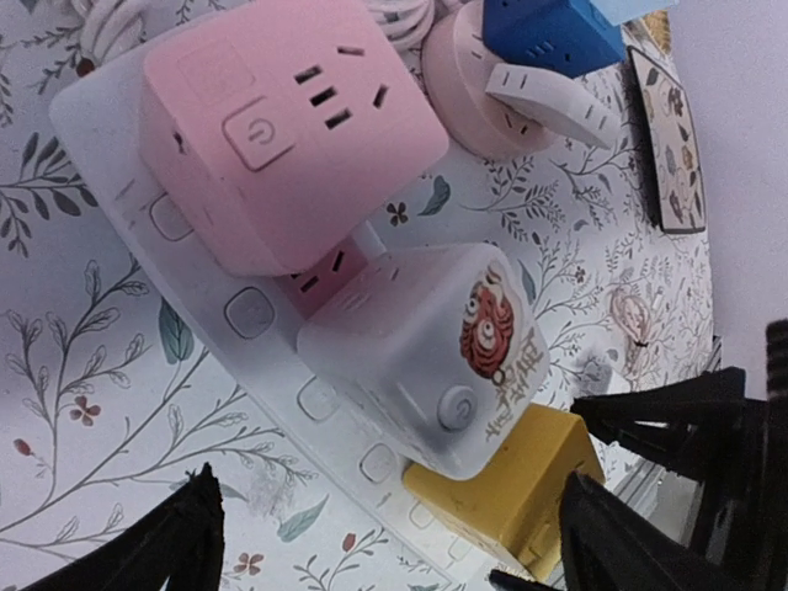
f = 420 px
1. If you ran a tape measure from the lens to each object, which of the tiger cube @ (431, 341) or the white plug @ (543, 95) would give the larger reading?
The white plug.
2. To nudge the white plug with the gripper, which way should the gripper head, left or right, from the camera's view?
Right.
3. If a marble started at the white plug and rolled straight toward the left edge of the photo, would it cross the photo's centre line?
Yes.
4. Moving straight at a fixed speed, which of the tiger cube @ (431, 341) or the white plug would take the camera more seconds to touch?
The white plug.
